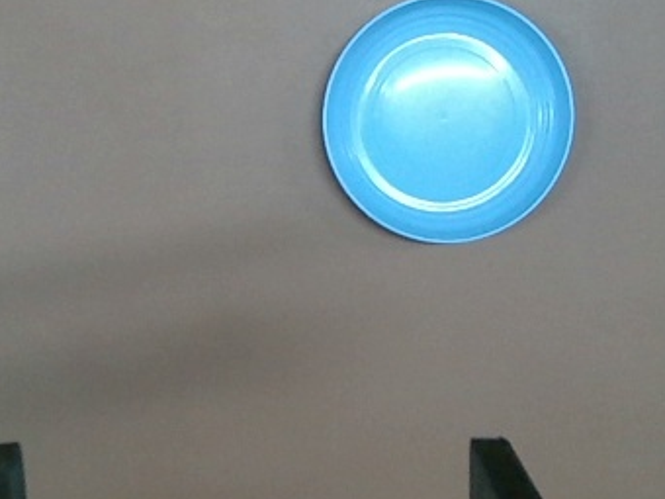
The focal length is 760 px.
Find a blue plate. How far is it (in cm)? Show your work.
Pixel: (448, 94)
Edges: (323, 118), (574, 118)
Apparent size = 574 − 323 = 251 px
Real size ≈ 19.8 cm
Depth = focal length × real size ÷ apparent size = 760 × 19.8 ÷ 251 = 60.0 cm
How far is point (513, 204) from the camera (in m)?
0.61
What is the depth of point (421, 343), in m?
0.64
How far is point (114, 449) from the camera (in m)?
0.65
